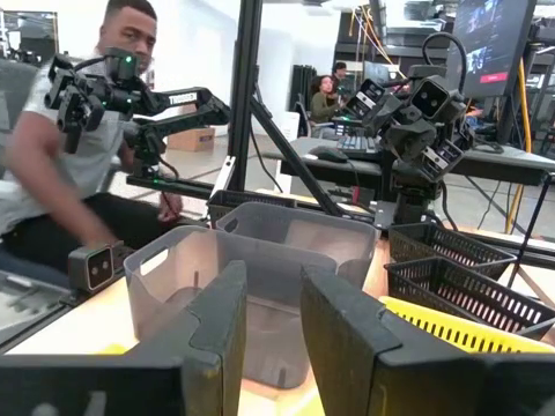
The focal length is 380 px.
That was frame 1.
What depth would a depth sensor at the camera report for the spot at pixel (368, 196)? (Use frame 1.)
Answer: 42.9 inches
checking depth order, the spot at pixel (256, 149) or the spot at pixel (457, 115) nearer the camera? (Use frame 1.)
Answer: The spot at pixel (457, 115)
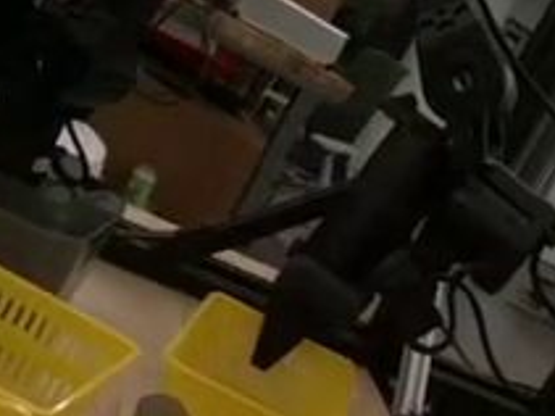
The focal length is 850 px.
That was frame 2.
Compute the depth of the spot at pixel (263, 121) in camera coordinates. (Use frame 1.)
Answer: 30.1 inches
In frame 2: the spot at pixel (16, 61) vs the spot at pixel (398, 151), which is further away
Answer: The spot at pixel (16, 61)
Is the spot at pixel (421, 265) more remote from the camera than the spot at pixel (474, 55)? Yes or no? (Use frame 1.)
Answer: No
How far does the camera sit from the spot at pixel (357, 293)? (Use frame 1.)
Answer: 3.3 inches
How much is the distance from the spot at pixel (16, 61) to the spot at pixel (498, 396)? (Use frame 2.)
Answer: 20.1 inches
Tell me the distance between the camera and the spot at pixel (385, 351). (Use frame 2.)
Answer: 30.4 inches
